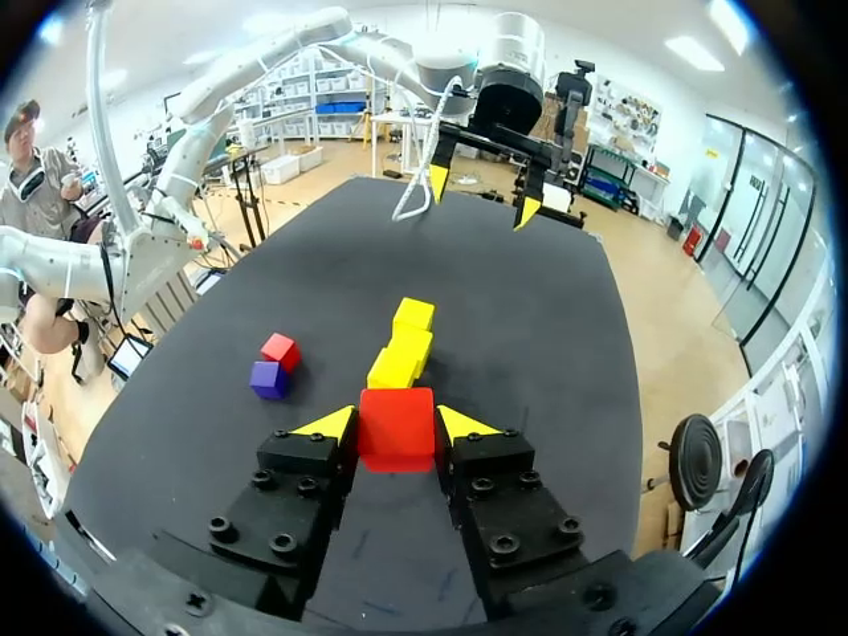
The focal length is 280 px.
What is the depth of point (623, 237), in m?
2.319
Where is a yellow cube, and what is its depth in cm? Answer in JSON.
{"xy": [392, 371], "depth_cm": 20.7}
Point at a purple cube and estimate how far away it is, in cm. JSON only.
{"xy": [269, 378], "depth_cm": 25.6}
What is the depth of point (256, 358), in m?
0.306
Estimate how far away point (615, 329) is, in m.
0.365
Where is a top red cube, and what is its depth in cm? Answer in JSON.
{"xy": [281, 350], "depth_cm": 28.2}
